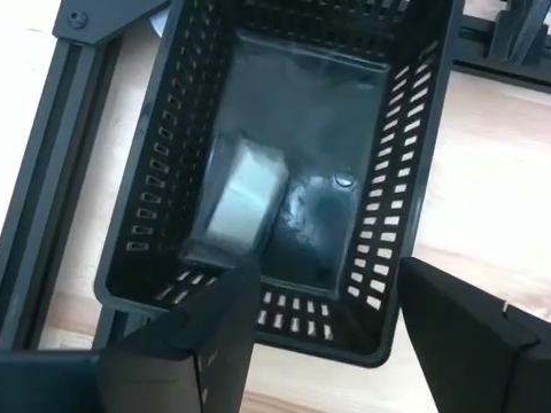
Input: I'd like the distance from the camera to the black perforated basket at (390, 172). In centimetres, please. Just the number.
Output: 16.5
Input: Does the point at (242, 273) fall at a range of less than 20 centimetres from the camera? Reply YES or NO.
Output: YES
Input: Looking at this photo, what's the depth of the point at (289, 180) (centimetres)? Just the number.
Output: 19.7
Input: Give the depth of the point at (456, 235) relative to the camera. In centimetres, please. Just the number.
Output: 19.0
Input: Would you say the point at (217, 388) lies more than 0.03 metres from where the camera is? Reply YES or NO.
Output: YES
